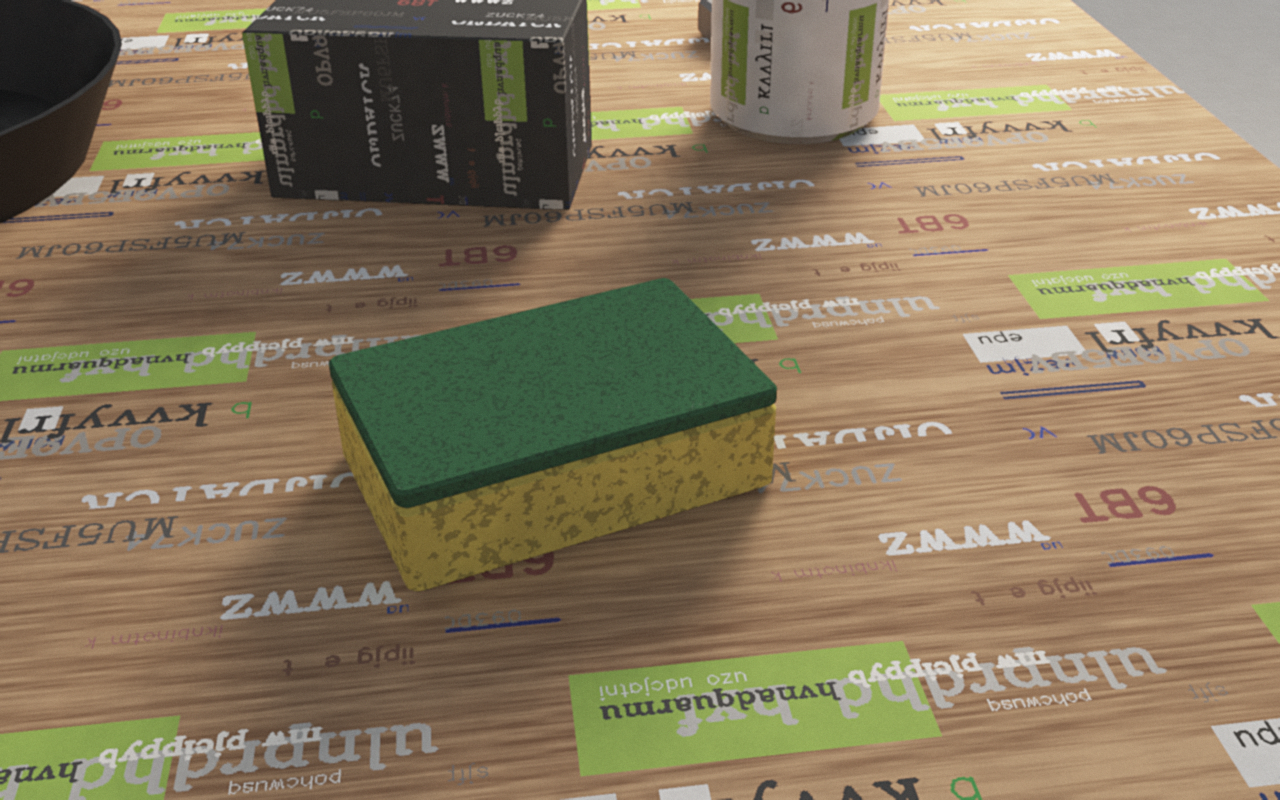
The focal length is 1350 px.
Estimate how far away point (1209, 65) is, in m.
3.128
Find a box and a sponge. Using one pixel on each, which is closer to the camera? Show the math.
Box: at (423, 100), depth ≈ 53.5 cm
Sponge: at (549, 428), depth ≈ 36.7 cm
Depths: 36.7 < 53.5
Closer to the camera: sponge
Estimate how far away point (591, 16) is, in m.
0.757
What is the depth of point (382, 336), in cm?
47.5
